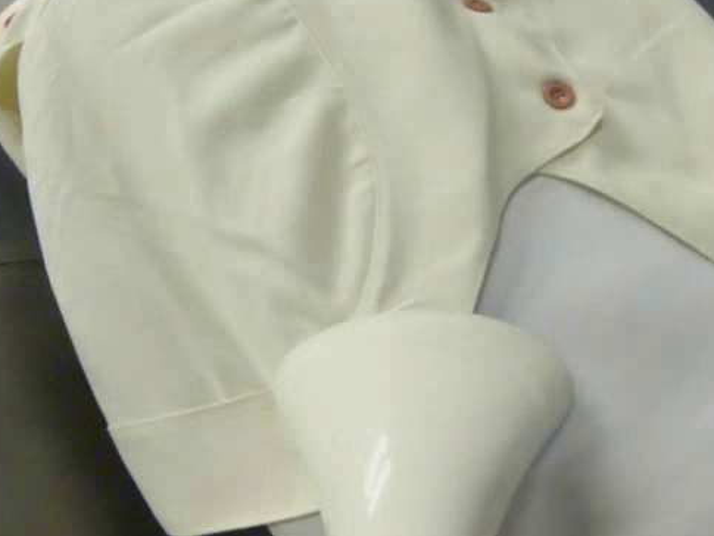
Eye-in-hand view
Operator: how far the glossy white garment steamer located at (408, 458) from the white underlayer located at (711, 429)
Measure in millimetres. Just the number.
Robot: 147
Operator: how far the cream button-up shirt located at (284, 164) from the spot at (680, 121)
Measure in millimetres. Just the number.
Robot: 189
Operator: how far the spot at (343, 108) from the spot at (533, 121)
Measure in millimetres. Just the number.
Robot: 80
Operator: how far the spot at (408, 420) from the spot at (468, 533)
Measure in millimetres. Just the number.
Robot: 43
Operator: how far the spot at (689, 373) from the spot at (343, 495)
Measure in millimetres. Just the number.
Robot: 156
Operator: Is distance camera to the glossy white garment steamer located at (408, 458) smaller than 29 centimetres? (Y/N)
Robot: Y
